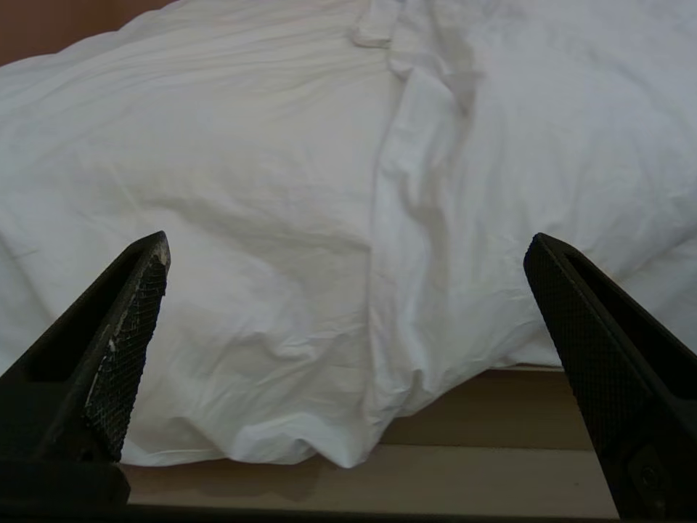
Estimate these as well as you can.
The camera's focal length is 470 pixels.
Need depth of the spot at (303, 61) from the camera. Approximately 630 millimeters.
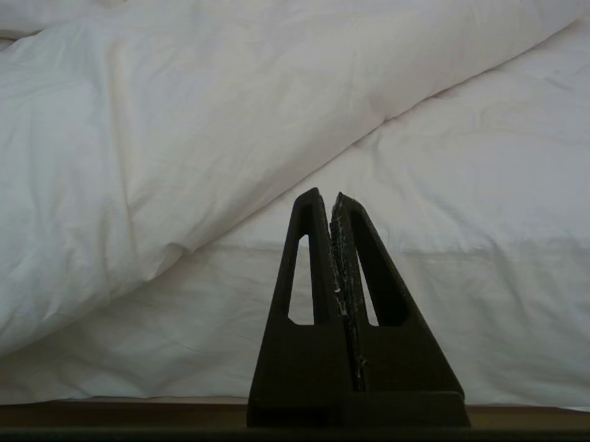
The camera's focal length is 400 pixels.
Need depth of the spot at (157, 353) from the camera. Approximately 415 millimeters.
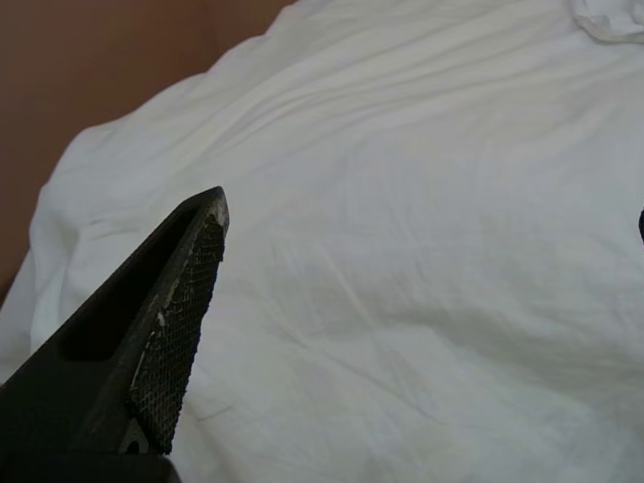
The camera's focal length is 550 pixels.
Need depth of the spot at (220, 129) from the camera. Approximately 498 millimeters.
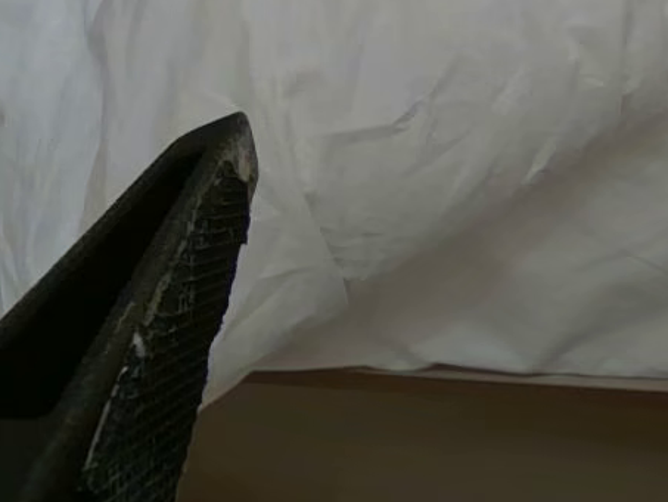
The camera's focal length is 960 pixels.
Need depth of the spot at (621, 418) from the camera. Approximately 720 millimeters.
